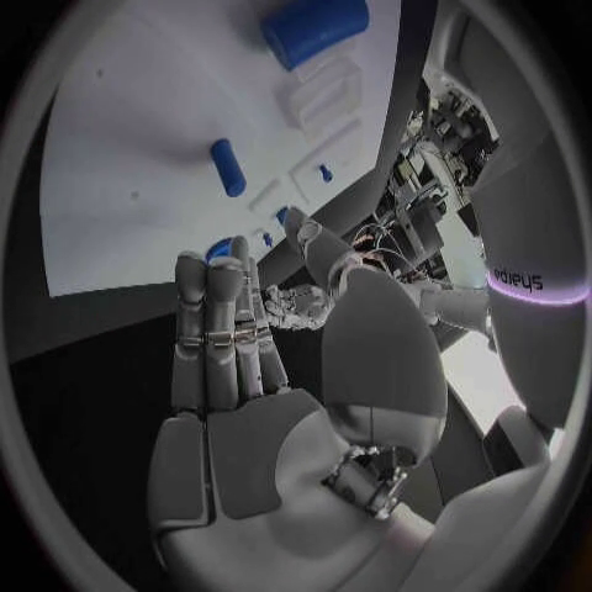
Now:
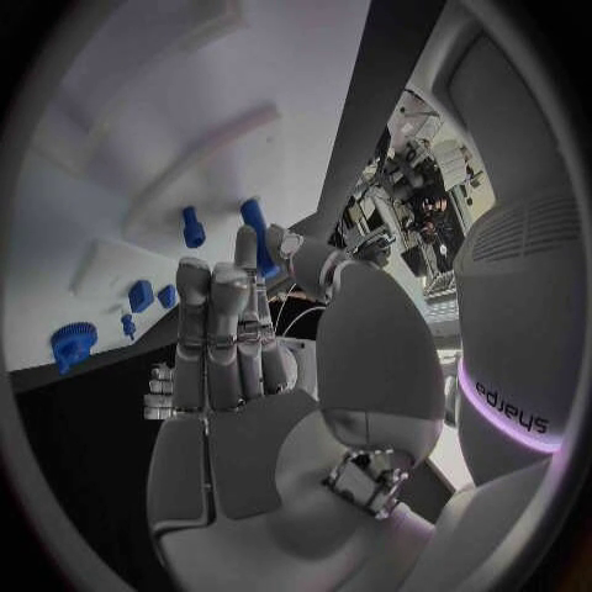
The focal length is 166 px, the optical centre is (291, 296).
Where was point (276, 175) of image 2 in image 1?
[357, 148]
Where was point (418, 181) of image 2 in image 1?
[466, 132]
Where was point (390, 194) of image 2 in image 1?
[440, 146]
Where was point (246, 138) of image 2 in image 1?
[349, 134]
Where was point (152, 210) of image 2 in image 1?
[308, 164]
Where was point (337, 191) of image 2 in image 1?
[387, 152]
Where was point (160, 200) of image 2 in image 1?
[313, 160]
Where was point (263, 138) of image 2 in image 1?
[354, 133]
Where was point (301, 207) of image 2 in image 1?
[366, 165]
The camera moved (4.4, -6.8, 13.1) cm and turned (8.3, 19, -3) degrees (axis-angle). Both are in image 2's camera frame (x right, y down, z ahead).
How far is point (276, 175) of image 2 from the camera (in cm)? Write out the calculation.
Match in image 1: (357, 148)
Lens distortion: too large to triangulate
Depth by eye: about 11.7 cm
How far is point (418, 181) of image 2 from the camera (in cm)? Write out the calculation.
Match in image 1: (466, 132)
Lens distortion: too large to triangulate
Depth by eye: about 155.3 cm
